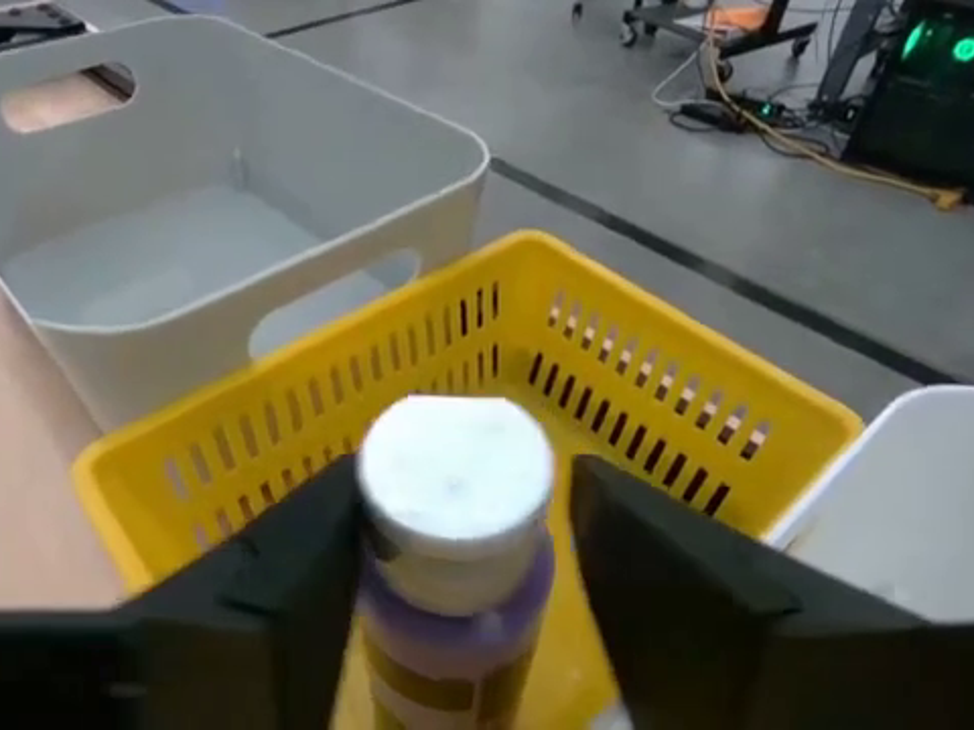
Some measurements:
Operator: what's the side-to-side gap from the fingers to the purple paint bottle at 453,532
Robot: Laterally, the purple paint bottle at 453,532 lies away from the gripper tips by 0.5 centimeters left.
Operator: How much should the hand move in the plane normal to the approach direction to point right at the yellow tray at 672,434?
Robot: To center the yellow tray at 672,434 on the tool axis, the gripper moves 6.7 centimeters right and 3.1 centimeters down.
